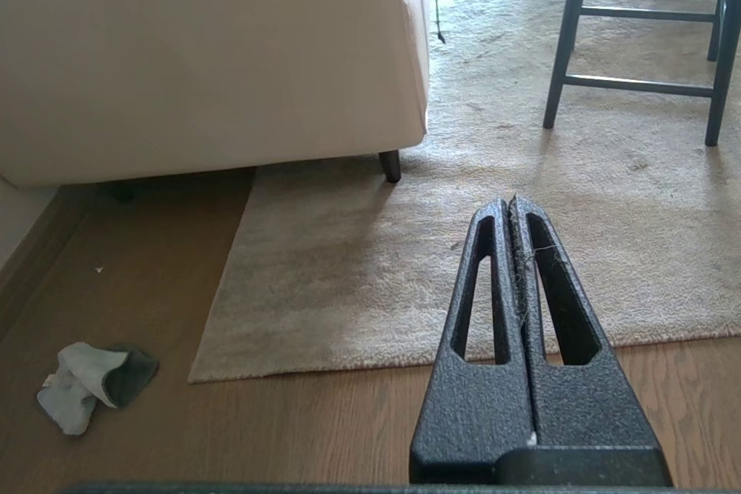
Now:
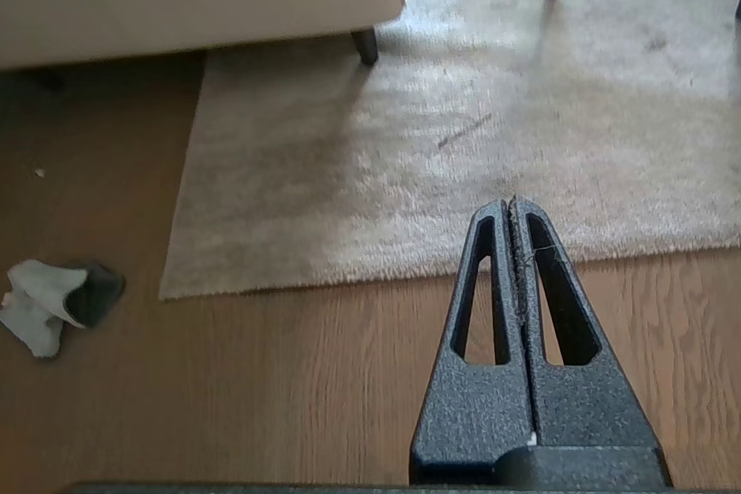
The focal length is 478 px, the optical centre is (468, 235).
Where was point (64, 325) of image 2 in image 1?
[96, 405]
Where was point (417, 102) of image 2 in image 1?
[433, 212]
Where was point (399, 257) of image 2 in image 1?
[413, 344]
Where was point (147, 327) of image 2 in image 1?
[173, 409]
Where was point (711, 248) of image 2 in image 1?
[702, 337]
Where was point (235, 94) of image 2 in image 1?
[277, 205]
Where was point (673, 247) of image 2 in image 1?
[666, 335]
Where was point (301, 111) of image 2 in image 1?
[333, 219]
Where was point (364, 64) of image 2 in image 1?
[389, 182]
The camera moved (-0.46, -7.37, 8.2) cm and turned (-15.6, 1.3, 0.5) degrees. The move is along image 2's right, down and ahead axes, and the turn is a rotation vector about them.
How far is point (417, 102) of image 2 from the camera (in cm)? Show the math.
Same point in image 1: (433, 212)
Lens distortion: small
Corrected for the turn = (433, 212) rotated by (15.6, -1.3, -0.5) degrees = (419, 77)
Disparity in y = 77 - 102 = -25 px
Pixels from centre = 77 - 235 = -158 px
Depth = (focal length * move down - pixels from centre * move ahead) / disparity = (478 * (-7.37) - (-158) * 8.2) / (-25) = (-3522.86 - (-1295.6)) / (-25) = -2227.26 / (-25) = 89.1 cm
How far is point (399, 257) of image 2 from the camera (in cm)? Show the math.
Same point in image 1: (413, 344)
Lens distortion: small
Corrected for the turn = (413, 344) rotated by (15.6, -1.3, -0.5) degrees = (404, 213)
Disparity in y = 213 - 257 = -44 px
Pixels from centre = 213 - 235 = -22 px
Depth = (focal length * move down - pixels from centre * move ahead) / disparity = (478 * (-7.37) - (-22) * 8.2) / (-44) = (-3522.86 - (-180.4)) / (-44) = -3342.46 / (-44) = 76.0 cm
